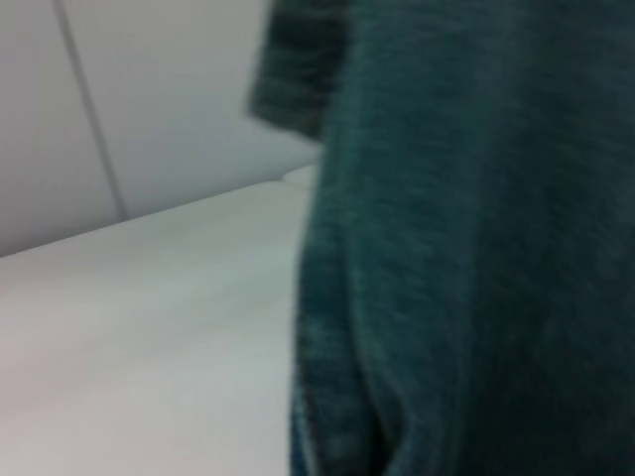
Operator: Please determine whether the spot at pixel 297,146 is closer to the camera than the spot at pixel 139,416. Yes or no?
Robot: No
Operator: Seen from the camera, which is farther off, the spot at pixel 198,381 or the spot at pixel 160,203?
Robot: The spot at pixel 160,203
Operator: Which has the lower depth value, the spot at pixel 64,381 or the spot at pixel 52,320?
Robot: The spot at pixel 64,381
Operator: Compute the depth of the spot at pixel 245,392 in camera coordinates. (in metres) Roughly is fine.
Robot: Around 0.35 m
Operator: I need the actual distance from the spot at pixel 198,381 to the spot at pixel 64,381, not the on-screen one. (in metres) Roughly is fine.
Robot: Around 0.09 m
